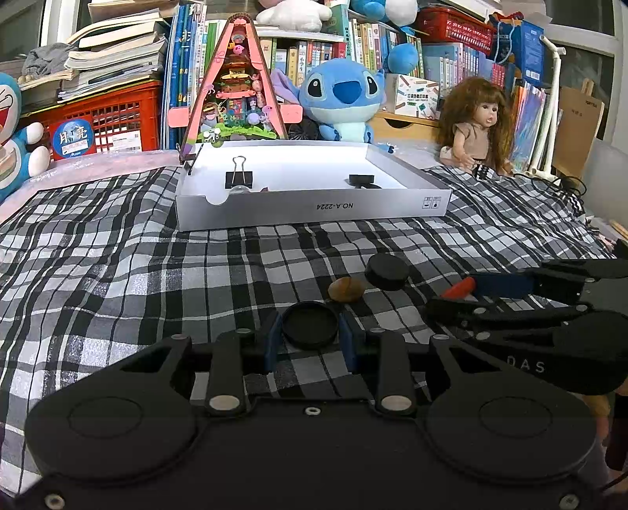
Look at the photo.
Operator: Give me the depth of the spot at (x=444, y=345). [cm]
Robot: 8.4
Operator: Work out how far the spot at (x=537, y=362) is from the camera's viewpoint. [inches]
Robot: 3.6
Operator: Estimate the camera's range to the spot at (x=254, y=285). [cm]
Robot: 19.9
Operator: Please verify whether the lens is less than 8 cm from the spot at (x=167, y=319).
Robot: no
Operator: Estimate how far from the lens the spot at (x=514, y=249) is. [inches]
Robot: 10.7
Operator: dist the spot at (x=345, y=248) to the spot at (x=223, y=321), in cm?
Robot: 11.8
